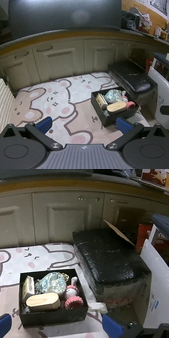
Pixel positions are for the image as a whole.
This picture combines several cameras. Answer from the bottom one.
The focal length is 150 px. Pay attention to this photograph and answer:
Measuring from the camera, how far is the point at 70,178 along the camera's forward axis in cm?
59.5

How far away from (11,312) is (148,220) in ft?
2.876

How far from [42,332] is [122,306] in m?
0.395

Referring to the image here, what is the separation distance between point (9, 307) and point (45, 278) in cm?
16.2

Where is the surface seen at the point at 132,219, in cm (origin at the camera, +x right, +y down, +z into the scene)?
(28.8, -20.3, 83.3)

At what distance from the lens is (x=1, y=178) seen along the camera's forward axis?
0.497 metres

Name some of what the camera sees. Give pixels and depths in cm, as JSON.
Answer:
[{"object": "wooden case", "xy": [43, 302], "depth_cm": 37.1}]

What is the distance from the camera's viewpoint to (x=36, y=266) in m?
0.626

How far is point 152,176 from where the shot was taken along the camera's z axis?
3.366 feet

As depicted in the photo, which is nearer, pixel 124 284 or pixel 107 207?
pixel 124 284

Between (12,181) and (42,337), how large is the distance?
0.607 metres

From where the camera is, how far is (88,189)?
0.676m

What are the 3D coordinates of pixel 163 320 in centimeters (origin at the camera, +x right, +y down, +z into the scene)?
(30.2, 22.4, 44.8)

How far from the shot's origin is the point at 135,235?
2.797 feet

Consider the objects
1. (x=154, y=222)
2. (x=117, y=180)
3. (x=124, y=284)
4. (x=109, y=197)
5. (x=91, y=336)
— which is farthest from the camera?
(x=109, y=197)

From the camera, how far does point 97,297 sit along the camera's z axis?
54.0cm

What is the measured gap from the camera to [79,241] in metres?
0.689
